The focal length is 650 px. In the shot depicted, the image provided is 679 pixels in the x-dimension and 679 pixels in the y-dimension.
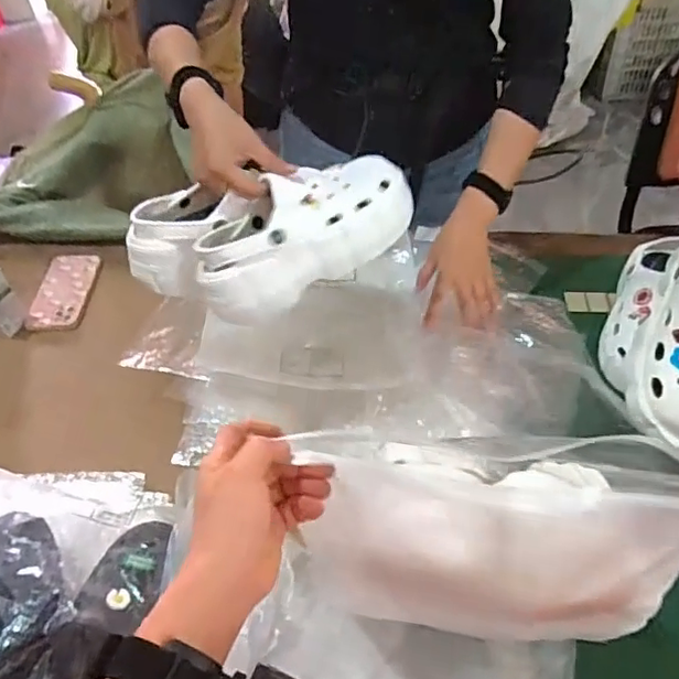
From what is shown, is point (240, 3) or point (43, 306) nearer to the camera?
point (43, 306)

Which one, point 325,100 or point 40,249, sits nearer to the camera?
point 325,100

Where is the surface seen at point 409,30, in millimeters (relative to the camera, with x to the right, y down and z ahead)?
(91, -403, 849)

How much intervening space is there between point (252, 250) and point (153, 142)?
0.807 metres

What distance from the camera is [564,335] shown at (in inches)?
35.52

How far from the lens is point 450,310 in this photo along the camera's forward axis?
87.9cm

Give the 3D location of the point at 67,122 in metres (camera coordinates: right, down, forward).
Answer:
(-0.505, -0.403, 1.211)

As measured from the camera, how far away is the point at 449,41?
2.904 feet

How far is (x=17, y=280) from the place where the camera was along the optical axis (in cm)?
102.3

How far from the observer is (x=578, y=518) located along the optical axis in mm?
414

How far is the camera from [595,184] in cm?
224.6

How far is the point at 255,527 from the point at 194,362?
48.7 cm

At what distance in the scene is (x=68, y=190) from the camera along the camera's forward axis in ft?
4.061

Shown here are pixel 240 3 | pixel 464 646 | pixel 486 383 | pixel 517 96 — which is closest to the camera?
pixel 464 646

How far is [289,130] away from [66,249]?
42.7 centimetres

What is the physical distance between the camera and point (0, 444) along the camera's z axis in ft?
2.778

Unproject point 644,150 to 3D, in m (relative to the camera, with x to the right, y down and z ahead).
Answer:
(0.665, -0.412, 1.421)

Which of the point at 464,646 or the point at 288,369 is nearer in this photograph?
the point at 464,646

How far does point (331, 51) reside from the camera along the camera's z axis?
0.873 m

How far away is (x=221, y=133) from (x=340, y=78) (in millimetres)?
256

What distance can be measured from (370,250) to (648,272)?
0.406m

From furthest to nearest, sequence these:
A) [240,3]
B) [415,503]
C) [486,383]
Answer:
1. [240,3]
2. [486,383]
3. [415,503]

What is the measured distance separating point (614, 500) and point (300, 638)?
0.377 metres
